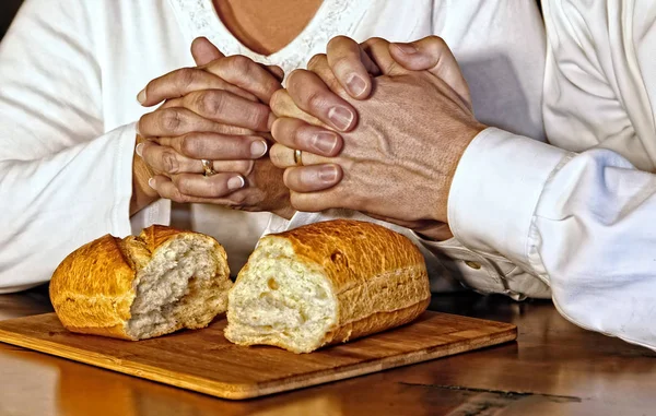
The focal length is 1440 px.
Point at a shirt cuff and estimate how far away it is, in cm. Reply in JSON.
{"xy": [500, 192], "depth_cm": 95.5}
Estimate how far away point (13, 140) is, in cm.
125.8
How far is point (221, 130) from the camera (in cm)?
111.3
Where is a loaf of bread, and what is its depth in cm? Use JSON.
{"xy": [326, 287], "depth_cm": 91.3}
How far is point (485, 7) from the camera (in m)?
1.220
